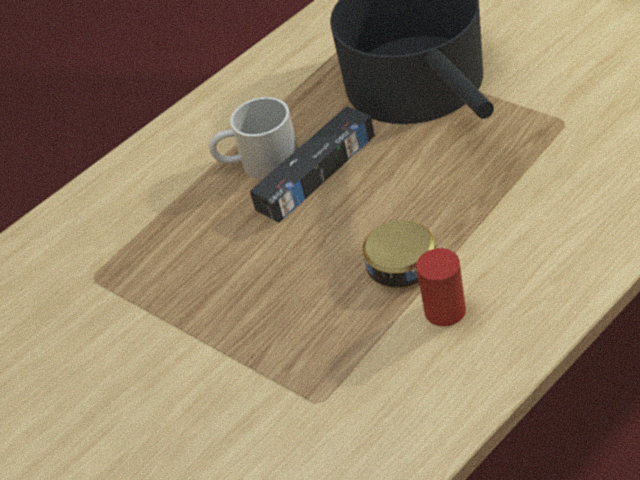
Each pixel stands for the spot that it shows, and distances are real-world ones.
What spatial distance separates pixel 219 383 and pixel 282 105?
1.322ft

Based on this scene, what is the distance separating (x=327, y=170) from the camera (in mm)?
1495

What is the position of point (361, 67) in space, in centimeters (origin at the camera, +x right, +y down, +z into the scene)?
(5.4, -22.5, 150.9)

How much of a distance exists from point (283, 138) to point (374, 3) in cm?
27.6

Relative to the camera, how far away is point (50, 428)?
51.04 inches

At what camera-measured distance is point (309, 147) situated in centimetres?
149.8

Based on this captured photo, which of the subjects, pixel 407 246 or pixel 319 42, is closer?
pixel 407 246

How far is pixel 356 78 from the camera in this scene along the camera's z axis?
5.035 feet

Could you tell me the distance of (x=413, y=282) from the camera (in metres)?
1.340

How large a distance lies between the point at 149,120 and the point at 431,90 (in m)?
1.373

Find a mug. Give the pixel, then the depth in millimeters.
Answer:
[263, 146], 1483 millimeters

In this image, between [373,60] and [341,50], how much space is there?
2.31 inches

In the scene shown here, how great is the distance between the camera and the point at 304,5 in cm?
299.1

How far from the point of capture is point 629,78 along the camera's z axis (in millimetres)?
1541

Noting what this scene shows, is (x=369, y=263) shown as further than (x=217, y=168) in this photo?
No

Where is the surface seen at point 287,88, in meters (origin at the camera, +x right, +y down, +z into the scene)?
(-0.047, -0.217, 1.655)

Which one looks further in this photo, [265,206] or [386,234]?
[265,206]

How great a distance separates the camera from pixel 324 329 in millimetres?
1326

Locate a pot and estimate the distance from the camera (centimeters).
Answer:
[411, 75], 149.0 centimeters
